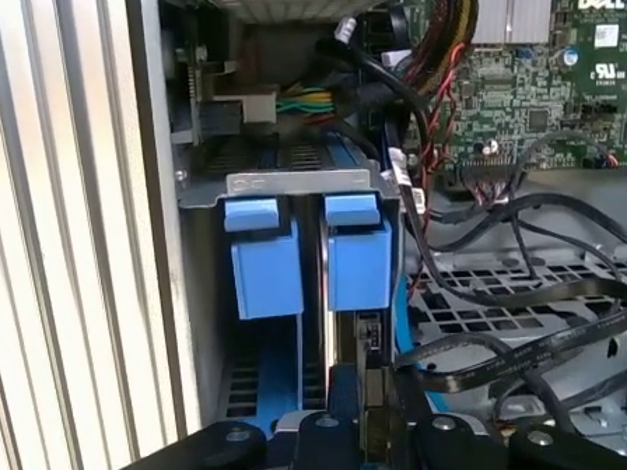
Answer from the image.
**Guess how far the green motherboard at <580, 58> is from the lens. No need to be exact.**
0.30 meters

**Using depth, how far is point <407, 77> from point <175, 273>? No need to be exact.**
0.14 meters

